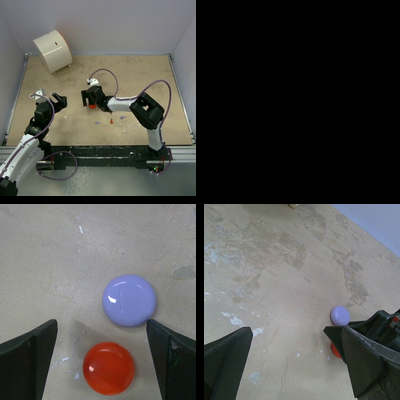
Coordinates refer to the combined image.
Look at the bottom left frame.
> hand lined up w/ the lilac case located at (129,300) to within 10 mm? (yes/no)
no
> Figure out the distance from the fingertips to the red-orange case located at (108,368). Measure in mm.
around 42 mm
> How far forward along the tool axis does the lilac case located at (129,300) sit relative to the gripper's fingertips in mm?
around 15 mm
